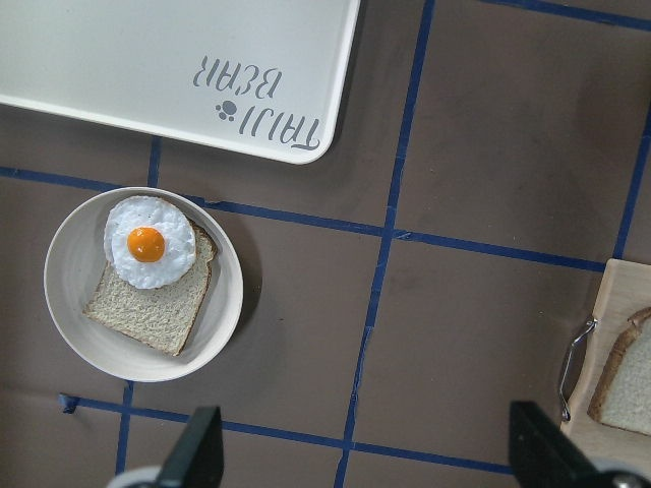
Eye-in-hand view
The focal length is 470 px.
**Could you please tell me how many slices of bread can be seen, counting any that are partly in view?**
There are two slices of bread in view.

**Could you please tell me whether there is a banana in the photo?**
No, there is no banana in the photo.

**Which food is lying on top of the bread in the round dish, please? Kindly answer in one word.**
Egg

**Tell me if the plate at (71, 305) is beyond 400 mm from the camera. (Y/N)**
Y

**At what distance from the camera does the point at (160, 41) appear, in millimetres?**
458 mm

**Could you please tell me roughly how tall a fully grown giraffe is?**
A fully grown giraffe is roughly 4.5 to 5.5 metres tall.

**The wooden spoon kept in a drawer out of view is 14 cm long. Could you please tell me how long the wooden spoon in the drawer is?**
14 cm long.

